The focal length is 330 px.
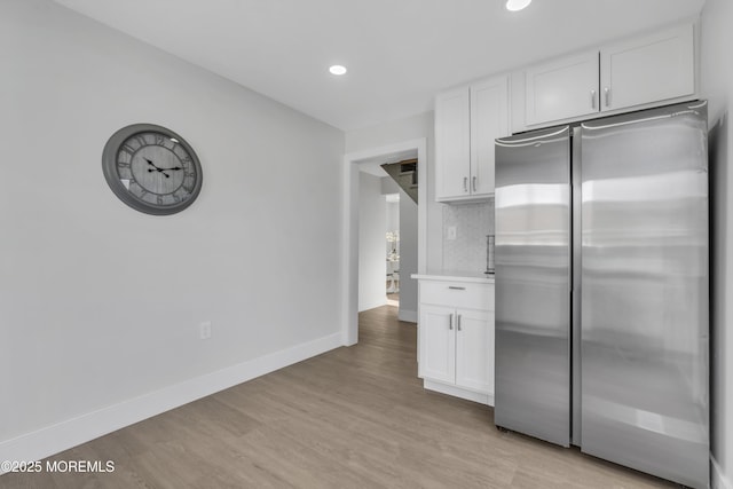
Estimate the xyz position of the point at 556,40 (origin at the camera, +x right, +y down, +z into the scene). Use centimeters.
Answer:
(121, -130, 213)

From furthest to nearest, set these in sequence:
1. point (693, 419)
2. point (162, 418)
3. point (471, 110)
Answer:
point (471, 110) > point (162, 418) > point (693, 419)

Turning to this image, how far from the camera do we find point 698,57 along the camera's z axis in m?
1.90

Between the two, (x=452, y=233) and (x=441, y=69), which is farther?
(x=452, y=233)

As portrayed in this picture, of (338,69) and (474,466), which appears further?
(338,69)

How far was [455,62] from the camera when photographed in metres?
2.40

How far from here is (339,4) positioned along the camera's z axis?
1838mm

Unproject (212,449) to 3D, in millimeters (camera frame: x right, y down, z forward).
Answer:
(-873, 1162, 1894)

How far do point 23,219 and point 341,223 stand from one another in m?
2.61

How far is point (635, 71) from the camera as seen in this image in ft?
6.73

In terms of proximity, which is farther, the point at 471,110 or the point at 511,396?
the point at 471,110

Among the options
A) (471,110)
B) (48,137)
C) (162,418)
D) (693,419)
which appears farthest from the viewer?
(471,110)

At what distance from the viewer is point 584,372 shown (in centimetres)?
179

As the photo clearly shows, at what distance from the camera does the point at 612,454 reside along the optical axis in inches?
67.6

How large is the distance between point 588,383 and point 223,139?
2968 mm

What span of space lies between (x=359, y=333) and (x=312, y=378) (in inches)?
60.7

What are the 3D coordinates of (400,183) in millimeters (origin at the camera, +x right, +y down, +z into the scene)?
(507, -911, 5012)

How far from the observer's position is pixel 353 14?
1.92m

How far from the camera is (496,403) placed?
82.0 inches

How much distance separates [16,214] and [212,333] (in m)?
1.37

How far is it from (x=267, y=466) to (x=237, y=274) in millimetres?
1501

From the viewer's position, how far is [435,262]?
315cm

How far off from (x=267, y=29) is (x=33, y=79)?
4.19ft
